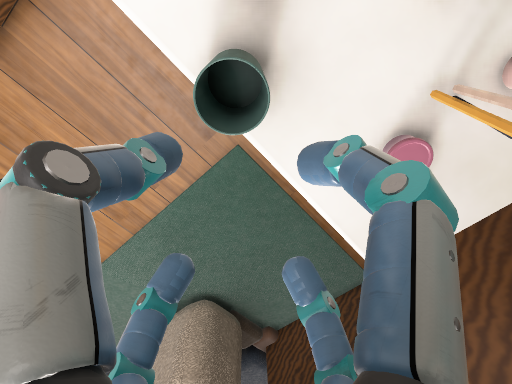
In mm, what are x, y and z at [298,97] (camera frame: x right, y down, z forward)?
(65, -145, 461)

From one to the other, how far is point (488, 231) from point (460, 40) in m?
0.62

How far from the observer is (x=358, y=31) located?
0.42 meters

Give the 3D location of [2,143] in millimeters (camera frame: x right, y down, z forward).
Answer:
(-1046, -200, 1243)

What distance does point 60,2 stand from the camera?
99.4cm

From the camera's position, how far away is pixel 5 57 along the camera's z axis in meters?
1.08

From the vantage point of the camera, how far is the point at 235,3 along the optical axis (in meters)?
0.40

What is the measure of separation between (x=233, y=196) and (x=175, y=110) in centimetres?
45.0

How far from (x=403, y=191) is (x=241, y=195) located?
1.32m

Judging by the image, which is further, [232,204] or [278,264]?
[278,264]

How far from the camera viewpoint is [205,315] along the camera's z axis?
157.6 centimetres

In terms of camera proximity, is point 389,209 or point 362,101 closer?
point 389,209

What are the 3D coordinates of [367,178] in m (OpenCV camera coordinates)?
(0.028, -0.003, 0.074)

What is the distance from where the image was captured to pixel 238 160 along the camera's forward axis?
129.3 centimetres

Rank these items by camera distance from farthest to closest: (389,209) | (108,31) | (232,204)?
(232,204) → (108,31) → (389,209)

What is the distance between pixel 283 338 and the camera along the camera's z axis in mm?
1837

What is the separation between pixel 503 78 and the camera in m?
0.45

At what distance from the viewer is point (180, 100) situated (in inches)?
45.97

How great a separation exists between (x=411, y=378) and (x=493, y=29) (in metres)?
0.55

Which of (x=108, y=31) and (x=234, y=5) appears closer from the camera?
(x=234, y=5)

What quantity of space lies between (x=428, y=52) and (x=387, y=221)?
47.9cm

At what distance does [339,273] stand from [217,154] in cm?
95.0

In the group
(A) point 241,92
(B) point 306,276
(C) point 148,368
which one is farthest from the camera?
(A) point 241,92
